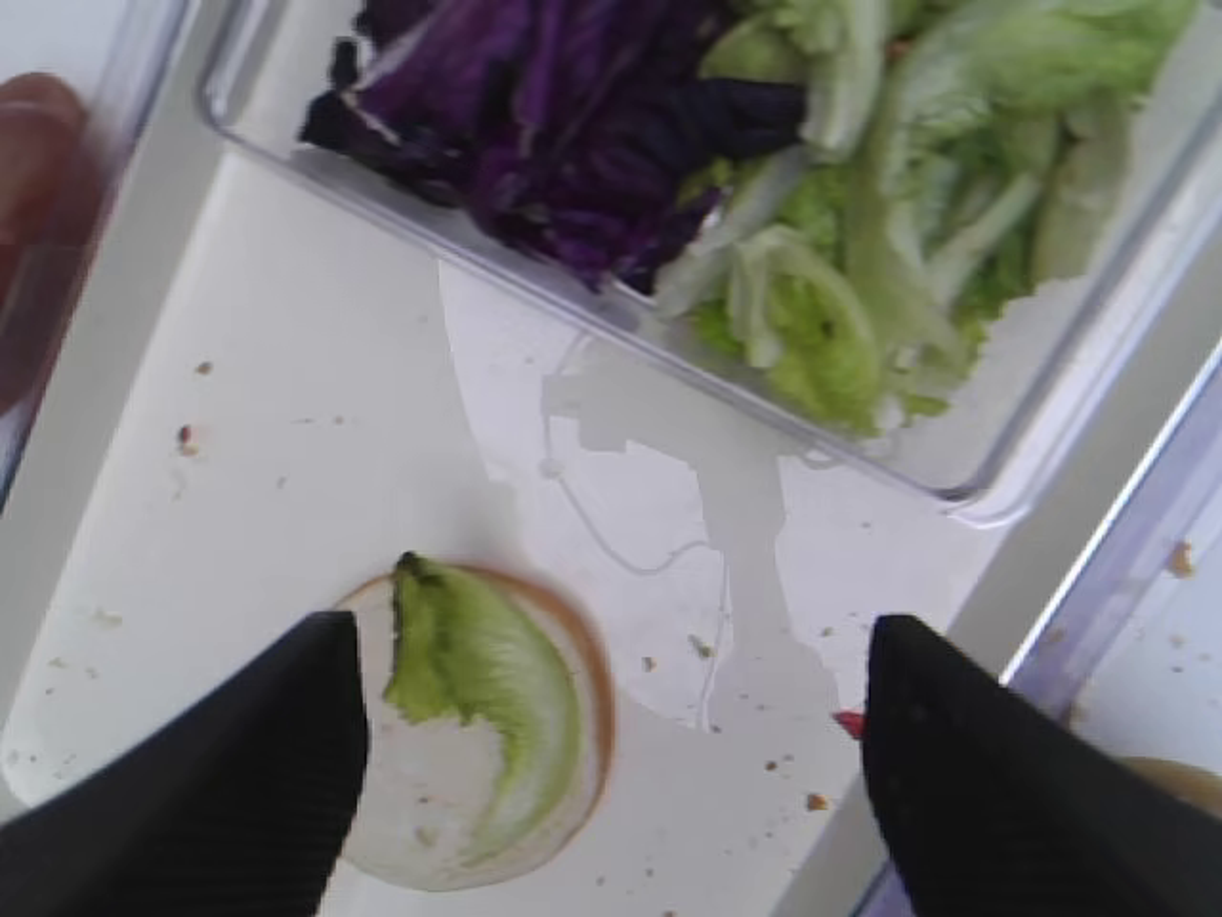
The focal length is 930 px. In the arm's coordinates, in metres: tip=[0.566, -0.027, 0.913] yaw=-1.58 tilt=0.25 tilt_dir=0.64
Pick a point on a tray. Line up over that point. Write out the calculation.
Tray: pixel (1058, 348)
Going straight down, the gripper lands at: (688, 461)
Gap right in the picture ≈ 0.094 m
Gap up in the picture ≈ 0.031 m
Picture right, in the arm's axes = (cos(yaw), sin(yaw)) = (cos(-1.58), sin(-1.58)) = (-0.009, -1.000)
Picture up, in the arm's axes = (-sin(yaw), cos(yaw)) = (1.000, -0.009)
Move = gap right * picture right + gap up * picture up = 0.094 * (-0.009, -1.000) + 0.031 * (1.000, -0.009) = (0.030, -0.094) m
Goal = tip + move = (0.566, -0.027) + (0.030, -0.094) = (0.596, -0.121) m
Distance to move = sqrt(0.030^2 + (-0.094)^2) = 0.099 m
Lined up already (within 0.02 m)? 0.099 >= 0.02, so no
